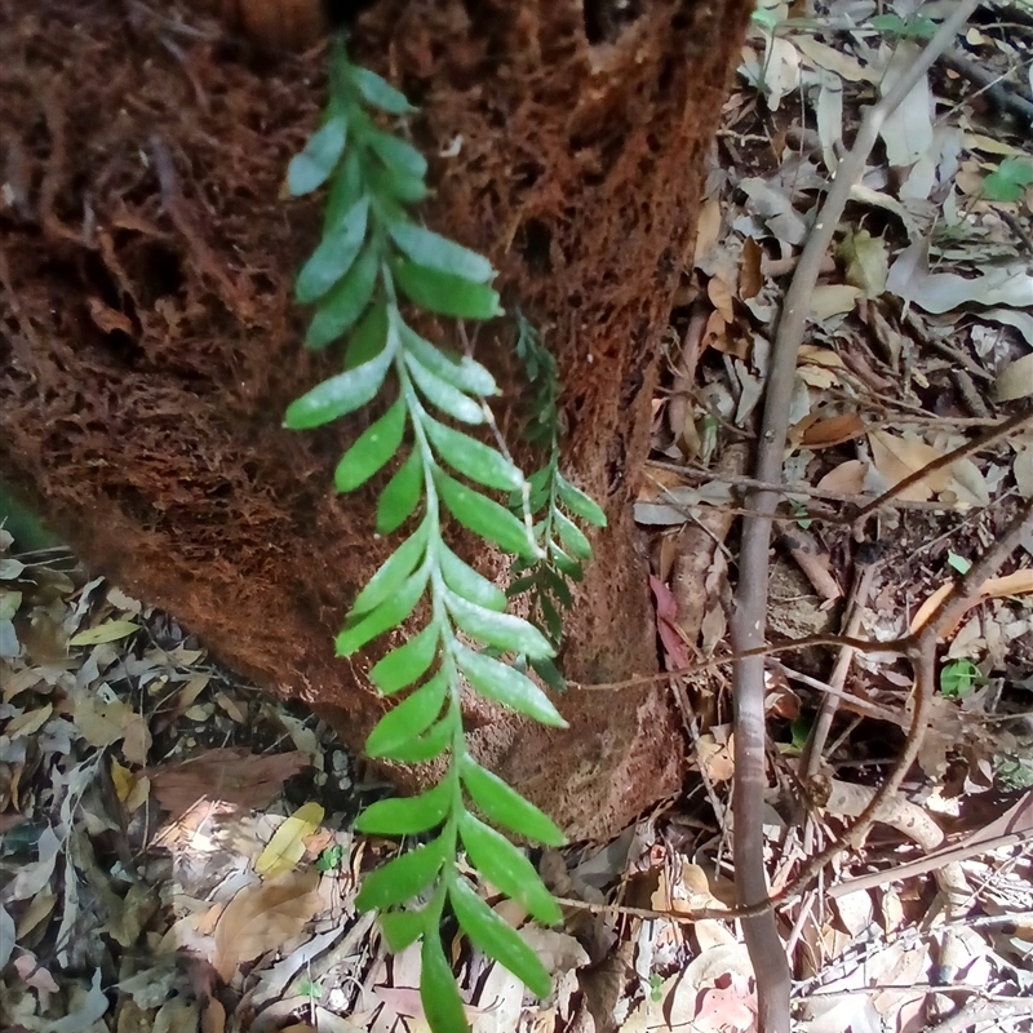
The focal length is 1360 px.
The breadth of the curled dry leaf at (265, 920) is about 1.1 in.
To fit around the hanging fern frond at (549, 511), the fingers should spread 1.0 in.
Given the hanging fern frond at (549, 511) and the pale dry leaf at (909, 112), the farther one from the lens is the pale dry leaf.
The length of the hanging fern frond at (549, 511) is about 4.4 in.
